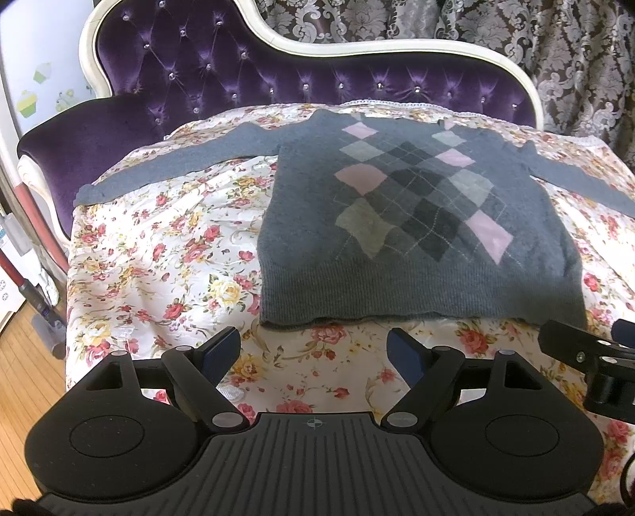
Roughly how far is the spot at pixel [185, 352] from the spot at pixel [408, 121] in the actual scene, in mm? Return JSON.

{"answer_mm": 548}

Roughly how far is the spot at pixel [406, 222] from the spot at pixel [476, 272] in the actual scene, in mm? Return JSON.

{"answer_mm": 84}

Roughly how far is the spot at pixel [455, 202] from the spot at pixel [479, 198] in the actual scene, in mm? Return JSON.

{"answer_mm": 36}

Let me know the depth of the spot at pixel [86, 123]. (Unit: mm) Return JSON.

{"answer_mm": 422}

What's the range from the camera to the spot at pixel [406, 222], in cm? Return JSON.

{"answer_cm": 27.1}

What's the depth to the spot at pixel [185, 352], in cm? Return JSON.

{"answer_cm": 9.6}

